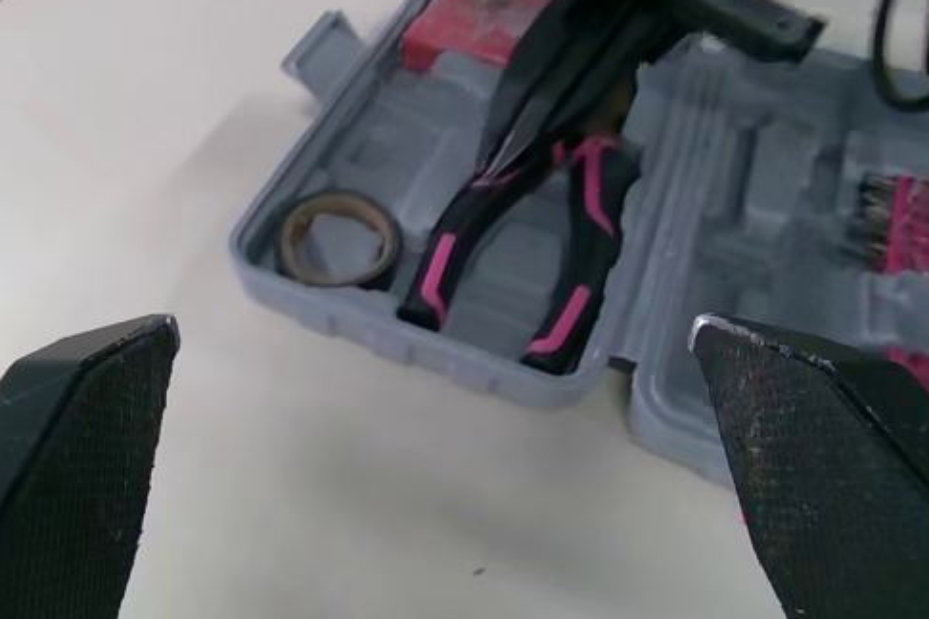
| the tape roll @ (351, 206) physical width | 4.0 cm |
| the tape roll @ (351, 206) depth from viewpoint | 25.8 cm |
